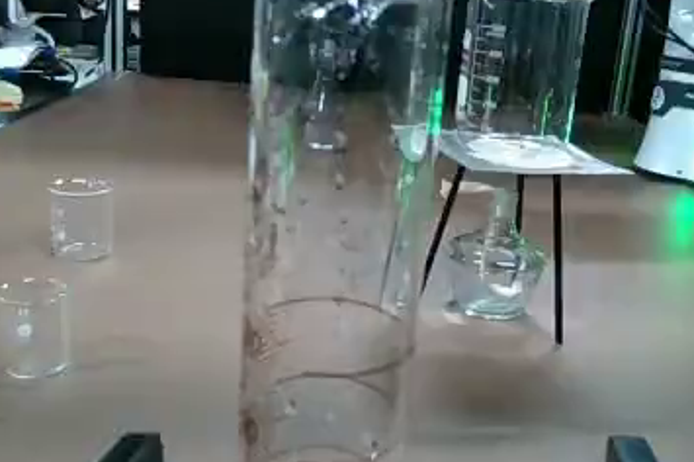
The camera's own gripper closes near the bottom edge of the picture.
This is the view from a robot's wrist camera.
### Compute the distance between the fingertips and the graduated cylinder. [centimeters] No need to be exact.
4cm

